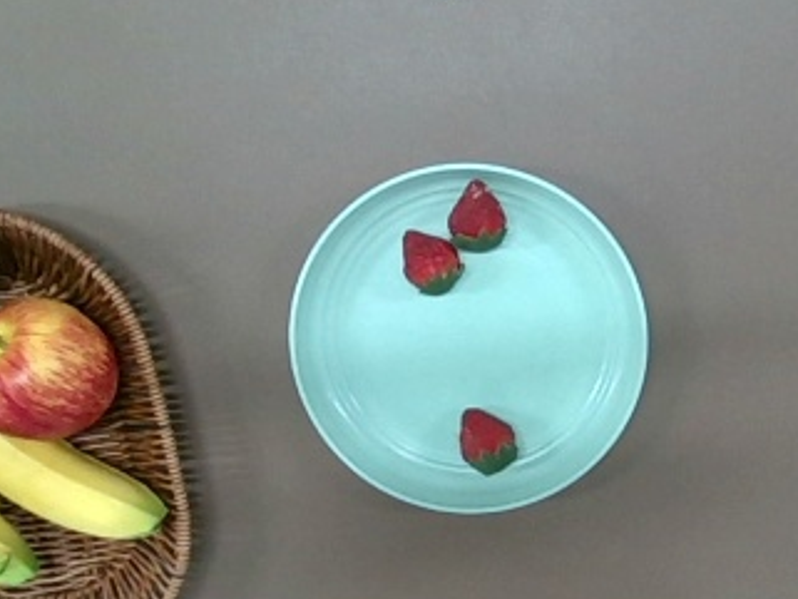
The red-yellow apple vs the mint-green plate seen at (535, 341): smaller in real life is the red-yellow apple.
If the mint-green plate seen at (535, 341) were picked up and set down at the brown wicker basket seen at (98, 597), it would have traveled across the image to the left.
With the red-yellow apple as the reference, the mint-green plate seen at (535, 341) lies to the right in the picture.
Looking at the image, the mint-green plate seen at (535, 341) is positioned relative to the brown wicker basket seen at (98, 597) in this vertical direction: up.
